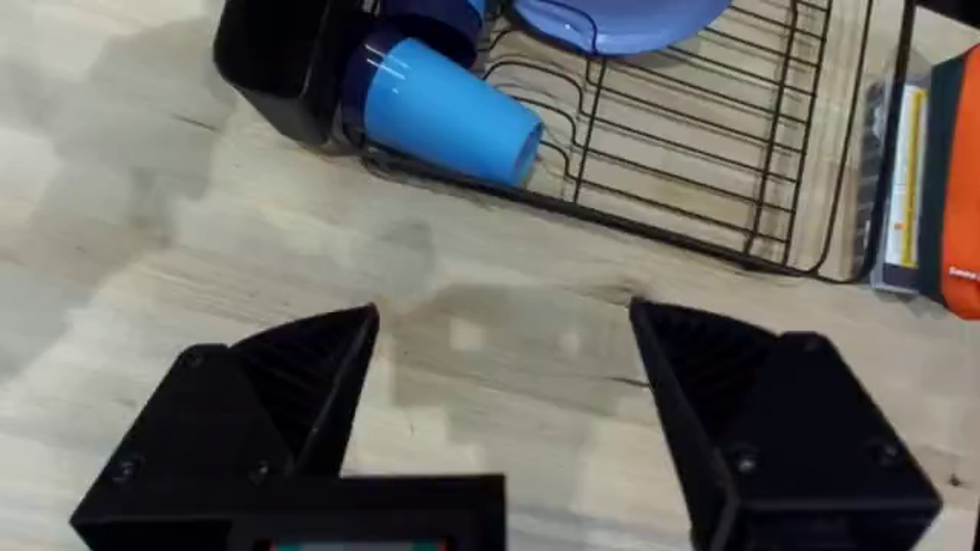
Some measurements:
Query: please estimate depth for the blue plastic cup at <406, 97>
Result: 35.4 cm
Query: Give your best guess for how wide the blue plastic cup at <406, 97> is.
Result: 6.4 cm
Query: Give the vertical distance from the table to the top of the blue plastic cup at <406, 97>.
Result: 10.8 cm
